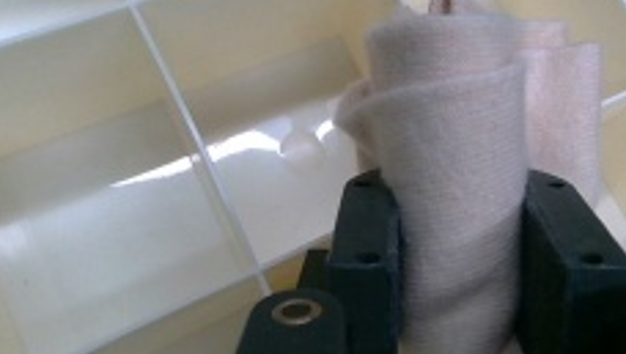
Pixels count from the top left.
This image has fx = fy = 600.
Camera distance of the cloth at [473, 196]?
(a) 84 mm (b) 55 mm (c) 37 mm
(a) 84 mm

From the camera, how far is the surface at [347, 50]?
(a) 186 mm (b) 405 mm (c) 881 mm
(a) 186 mm

Calculate the distance from the cloth at [473, 196] to the surface at [130, 23].
(a) 189 mm (b) 43 mm (c) 90 mm
(c) 90 mm

How far off is the surface at [317, 50] from whoever took this picture?
(a) 305 mm (b) 185 mm (c) 112 mm
(b) 185 mm

